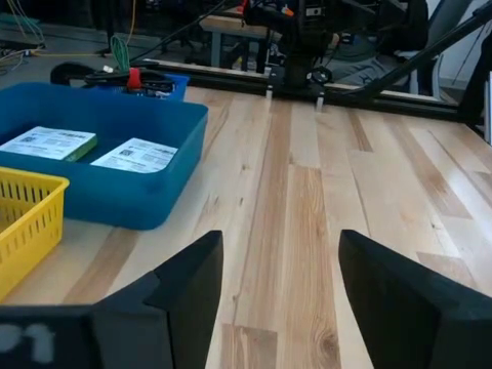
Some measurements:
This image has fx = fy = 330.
<question>After a 30 cm push forward along its pointing axis, is the end effector still shy of the yellow bin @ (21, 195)? Reply YES or NO.</question>
<answer>NO</answer>
<question>Which way is the yellow bin from the gripper, left or right?</question>
<answer>left</answer>
